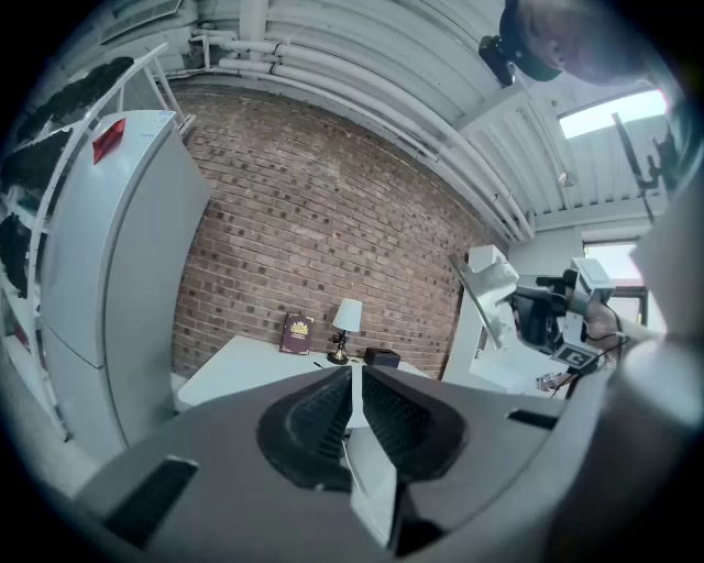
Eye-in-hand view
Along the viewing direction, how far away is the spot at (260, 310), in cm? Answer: ~87.1 centimeters
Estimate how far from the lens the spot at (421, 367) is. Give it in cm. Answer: ~133.1 centimeters
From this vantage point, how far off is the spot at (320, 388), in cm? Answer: ~7.1 centimeters
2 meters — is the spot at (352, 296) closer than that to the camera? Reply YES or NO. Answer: YES
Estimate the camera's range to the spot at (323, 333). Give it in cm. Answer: ~101.1 centimeters
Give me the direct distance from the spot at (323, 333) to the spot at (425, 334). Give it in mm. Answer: ~879 millimeters
